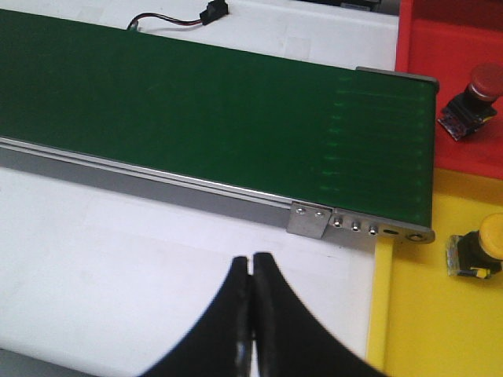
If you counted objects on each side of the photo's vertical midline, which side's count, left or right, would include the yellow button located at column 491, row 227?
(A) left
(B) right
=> B
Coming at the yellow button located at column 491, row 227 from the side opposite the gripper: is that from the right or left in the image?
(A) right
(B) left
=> A
